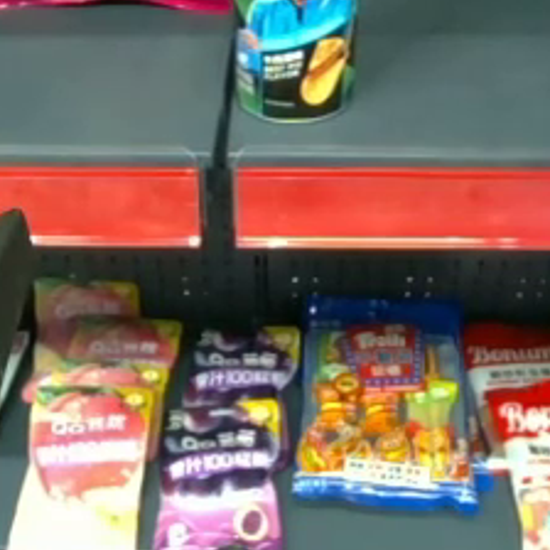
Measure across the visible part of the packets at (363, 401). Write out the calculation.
Real size: about 15.0 cm
Endpoints: (306, 397), (466, 409)
Size in the image = sqrt((466 - 306)^2 + (409 - 397)^2) = 160 px
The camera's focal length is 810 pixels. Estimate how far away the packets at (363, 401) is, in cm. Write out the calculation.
Distance from the camera = focal length * real size / size in the image = 810 * 15.0 / 160 = 75.9 cm
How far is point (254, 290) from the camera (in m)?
0.873
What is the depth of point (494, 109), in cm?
43.9
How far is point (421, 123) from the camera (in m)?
0.426
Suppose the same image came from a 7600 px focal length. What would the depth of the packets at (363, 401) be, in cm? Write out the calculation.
Distance from the camera = focal length * real size / size in the image = 7600 * 15.0 / 160 = 712.5 cm
